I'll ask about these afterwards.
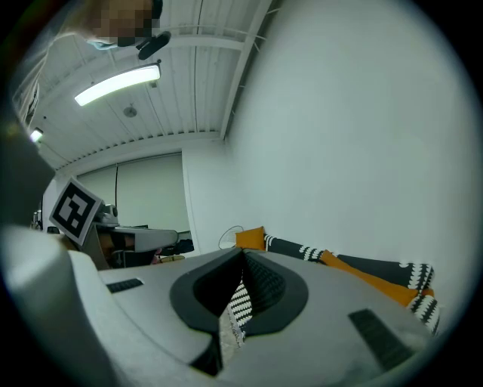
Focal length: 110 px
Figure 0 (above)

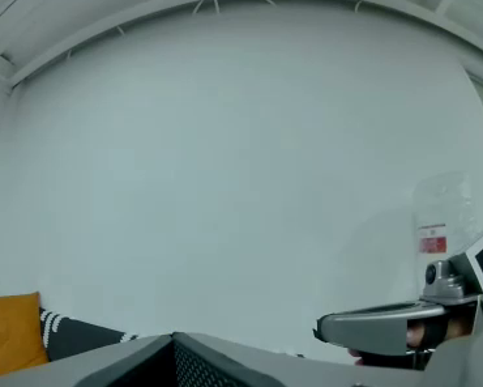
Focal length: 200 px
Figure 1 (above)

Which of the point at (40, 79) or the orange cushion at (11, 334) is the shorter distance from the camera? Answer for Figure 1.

orange cushion at (11, 334)

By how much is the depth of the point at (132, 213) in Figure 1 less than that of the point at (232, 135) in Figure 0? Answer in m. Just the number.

1.27

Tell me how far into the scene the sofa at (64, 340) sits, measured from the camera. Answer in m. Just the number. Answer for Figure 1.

0.55

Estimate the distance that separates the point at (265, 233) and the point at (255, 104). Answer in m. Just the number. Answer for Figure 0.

1.63

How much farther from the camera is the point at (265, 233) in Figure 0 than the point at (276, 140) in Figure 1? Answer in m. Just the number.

0.46

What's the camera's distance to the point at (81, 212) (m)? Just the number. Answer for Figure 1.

0.83

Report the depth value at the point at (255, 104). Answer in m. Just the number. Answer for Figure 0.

1.19

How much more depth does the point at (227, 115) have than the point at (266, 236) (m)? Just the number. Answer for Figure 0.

0.49

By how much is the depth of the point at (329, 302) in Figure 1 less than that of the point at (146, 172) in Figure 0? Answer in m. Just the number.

1.37

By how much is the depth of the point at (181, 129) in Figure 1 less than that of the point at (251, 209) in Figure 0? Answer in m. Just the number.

0.74

